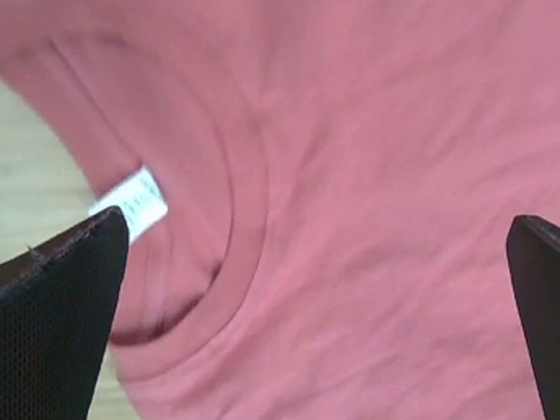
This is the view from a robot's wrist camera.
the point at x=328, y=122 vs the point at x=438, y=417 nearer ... point at x=328, y=122
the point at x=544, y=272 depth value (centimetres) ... 12.4
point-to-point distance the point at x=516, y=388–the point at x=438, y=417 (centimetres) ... 5.1
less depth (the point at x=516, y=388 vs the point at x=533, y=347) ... point at x=533, y=347
